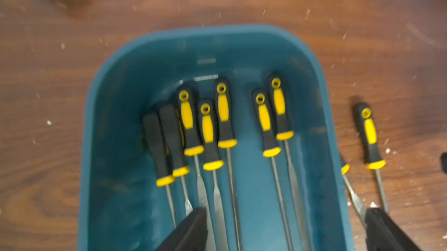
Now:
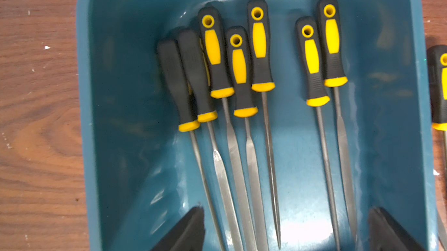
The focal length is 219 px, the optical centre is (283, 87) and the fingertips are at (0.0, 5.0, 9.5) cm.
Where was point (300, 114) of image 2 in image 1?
[258, 162]
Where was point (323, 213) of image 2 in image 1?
out of view
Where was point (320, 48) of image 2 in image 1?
[270, 110]
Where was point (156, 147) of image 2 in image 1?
[136, 202]
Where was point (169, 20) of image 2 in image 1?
[153, 96]
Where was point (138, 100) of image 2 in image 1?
[125, 162]
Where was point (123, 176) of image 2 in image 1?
[104, 231]
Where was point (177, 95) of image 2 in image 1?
[156, 155]
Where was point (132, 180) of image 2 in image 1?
[112, 234]
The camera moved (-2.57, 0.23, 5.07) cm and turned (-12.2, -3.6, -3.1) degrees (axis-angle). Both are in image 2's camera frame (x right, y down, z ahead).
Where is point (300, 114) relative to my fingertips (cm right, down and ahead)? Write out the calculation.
In image 1: (258, 162)
Lens distortion: small
Without the rotation = (258, 162) rotated by (12.2, 3.6, 3.1) degrees = (270, 111)
Shift in x = 270 - 300 = -30 px
Pixels from centre = 270 - 283 = -13 px
Depth = (focal length × move right - pixels from centre × move ahead) / shift = (219 × (-2.57) - (-13) × 5.07) / (-30) = (-562.83 - (-65.91)) / (-30) = -496.92 / (-30) = 16.6 cm
Right of the camera = (x - centre x) × depth / focal length = (300 - 283) × 16.6 / 219 = 1.3 cm
Down from the camera = (y - centre y) × depth / focal length = (114 - 87) × 16.6 / 219 = 2.0 cm
Offset = (right, down, depth) - fingertips = (1.3, 2.0, 16.6) - (0.0, 5.0, 9.5) = (1.3, -3.0, 7.1) cm
Would the fingertips close on that exact spot? no
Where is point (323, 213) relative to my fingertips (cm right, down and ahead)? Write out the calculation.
In image 1: out of view, so can't triangulate
Depth ≈ 17.0 cm
Right of the camera ≈ 3.1 cm
Down from the camera ≈ 9.1 cm
Offset = (right, down, depth) - fingertips = (3.1, 9.1, 17.0) - (0.0, 5.0, 9.5) = (3.1, 4.1, 7.5) cm
Would the fingertips close on that exact spot? no
